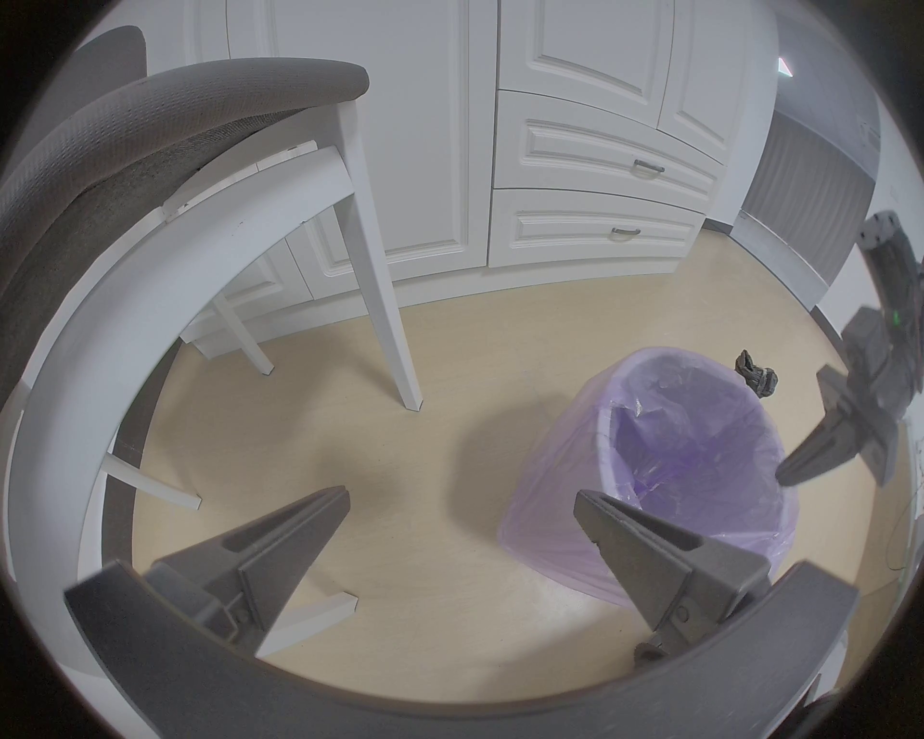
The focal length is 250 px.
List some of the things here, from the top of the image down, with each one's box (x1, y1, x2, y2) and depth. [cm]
1. white cabinet: [490, 190, 704, 267], 49.2 cm
2. white cabinet: [181, 240, 312, 342], 42.8 cm

